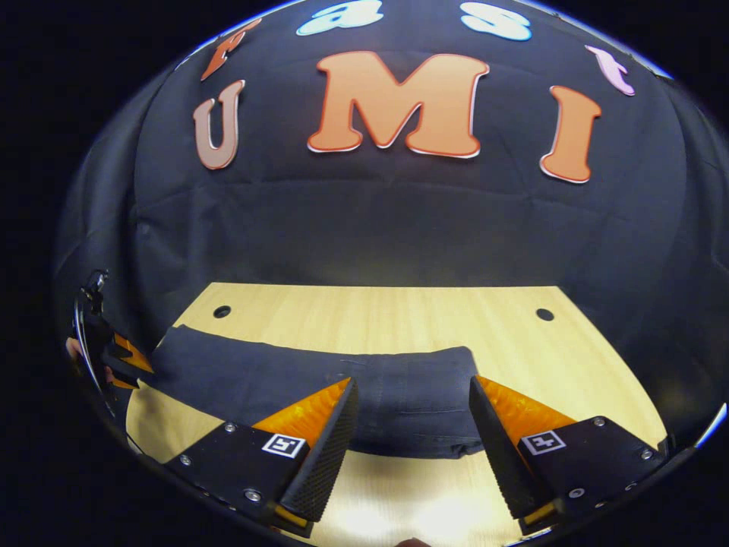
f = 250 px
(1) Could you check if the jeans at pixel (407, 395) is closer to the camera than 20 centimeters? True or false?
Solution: False
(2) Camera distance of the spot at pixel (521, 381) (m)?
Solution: Around 0.333 meters
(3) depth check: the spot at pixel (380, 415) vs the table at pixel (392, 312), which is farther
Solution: The table at pixel (392, 312)
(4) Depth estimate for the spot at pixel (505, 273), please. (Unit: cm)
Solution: Around 60.2 centimeters
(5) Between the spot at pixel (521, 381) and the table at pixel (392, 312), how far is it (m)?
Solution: Around 0.333 meters
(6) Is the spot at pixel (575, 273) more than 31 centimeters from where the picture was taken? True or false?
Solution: True
